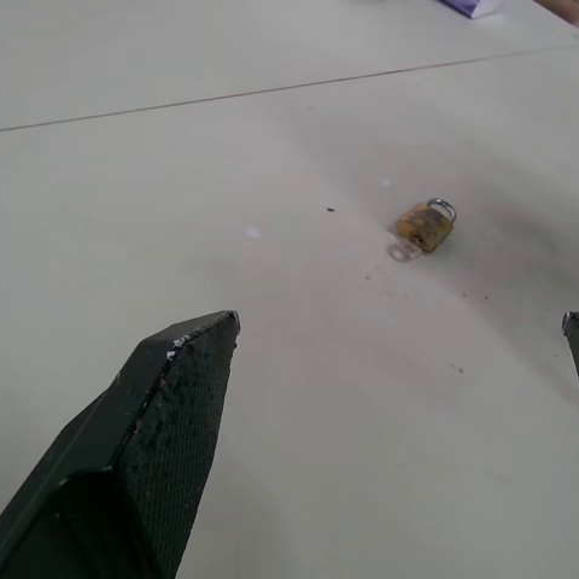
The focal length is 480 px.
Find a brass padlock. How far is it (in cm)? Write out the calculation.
Pixel: (426, 226)
Endpoints: (413, 208), (443, 238)
Span in the image = sqrt((443 - 413)**2 + (238 - 208)**2) = 42 px
True span ~ 2.2 cm
Depth = focal length * true span / span in the image = 480 * 2.2 / 42 = 25.1 cm
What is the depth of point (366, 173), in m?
0.266
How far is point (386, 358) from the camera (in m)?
0.191
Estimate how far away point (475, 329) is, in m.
0.219
